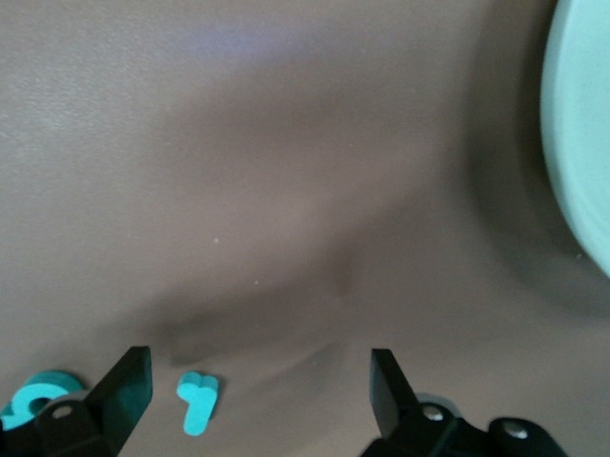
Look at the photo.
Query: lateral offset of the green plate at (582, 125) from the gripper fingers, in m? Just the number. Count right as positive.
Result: 0.117
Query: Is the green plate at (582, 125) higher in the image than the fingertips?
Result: yes
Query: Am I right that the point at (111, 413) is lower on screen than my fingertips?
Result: yes
